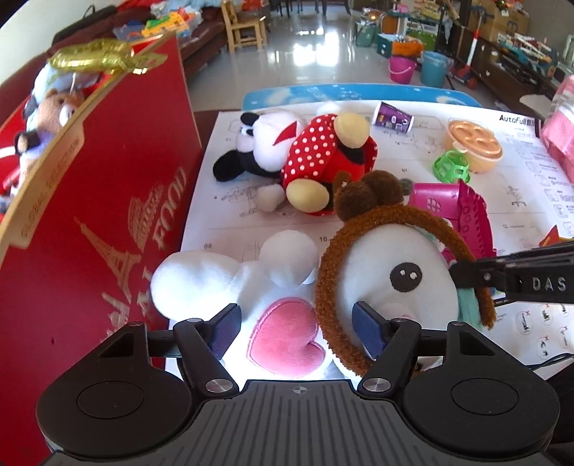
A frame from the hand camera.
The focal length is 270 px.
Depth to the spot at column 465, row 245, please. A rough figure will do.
17 cm
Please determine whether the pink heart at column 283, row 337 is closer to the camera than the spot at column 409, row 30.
Yep
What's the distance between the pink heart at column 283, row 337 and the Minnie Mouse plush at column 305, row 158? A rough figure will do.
19 cm
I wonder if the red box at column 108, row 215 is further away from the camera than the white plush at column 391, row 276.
Yep
